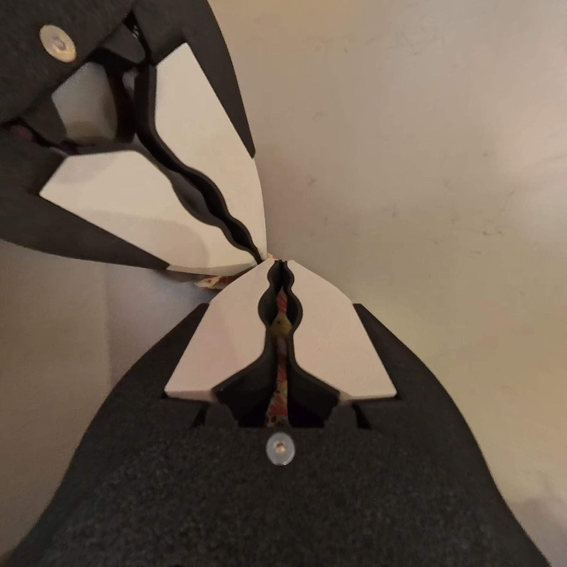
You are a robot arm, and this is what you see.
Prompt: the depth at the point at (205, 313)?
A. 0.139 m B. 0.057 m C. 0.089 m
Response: C.

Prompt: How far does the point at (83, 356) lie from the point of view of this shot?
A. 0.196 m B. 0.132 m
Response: B.

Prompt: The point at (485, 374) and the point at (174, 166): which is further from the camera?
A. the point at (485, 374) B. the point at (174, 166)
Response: A.

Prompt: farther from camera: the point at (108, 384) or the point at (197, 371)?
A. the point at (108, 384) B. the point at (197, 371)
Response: A.

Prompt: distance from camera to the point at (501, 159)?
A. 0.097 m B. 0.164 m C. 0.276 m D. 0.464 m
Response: B.

